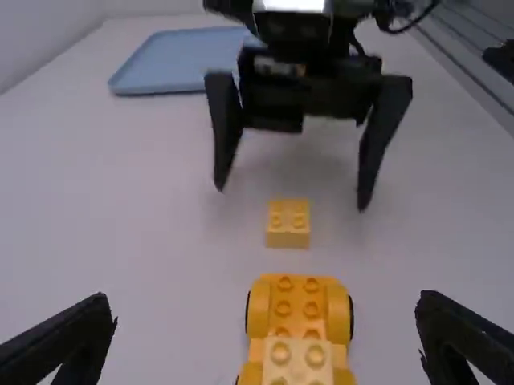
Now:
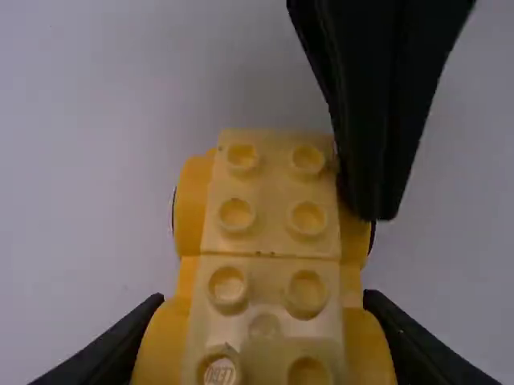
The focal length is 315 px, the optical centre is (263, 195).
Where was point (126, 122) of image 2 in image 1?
[202, 255]
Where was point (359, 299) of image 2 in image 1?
[346, 362]
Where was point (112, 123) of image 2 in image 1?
[194, 257]
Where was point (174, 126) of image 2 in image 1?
[232, 257]
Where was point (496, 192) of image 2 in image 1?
hidden
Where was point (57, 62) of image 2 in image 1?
[154, 214]
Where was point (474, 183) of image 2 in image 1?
[419, 290]
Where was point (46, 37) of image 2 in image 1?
[145, 197]
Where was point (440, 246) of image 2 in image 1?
[399, 332]
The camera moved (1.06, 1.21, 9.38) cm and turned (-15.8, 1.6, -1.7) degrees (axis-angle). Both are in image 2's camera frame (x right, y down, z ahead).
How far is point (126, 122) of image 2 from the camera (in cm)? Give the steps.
Same point in image 1: (202, 255)
Lens distortion: small
Without the rotation = (202, 255) rotated by (15.8, -1.6, 1.7) degrees = (193, 166)
Parallax in x = 193 - 126 = 67 px
Pixels from centre = 193 - 263 = -70 px
Depth = (focal length · move right - pixels from centre · move ahead) / parallax = (315 · 1.06 - (-70) · 9.38) / 67 = (333.9 - (-656.6)) / 67 = 990.5 / 67 = 14.8 cm
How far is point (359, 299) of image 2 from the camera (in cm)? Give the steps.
Same point in image 1: (346, 362)
Lens distortion: small
Without the rotation = (346, 362) rotated by (15.8, -1.6, 1.7) degrees = (326, 264)
Parallax in y = 264 - 299 = -35 px
Pixels from centre = 264 - 195 = 69 px
Depth = (focal length · move down - pixels from centre · move ahead) / parallax = (315 · 1.21 - 69 · 9.38) / (-35) = (381.15 - 647.22) / (-35) = -266.07 / (-35) = 7.6 cm
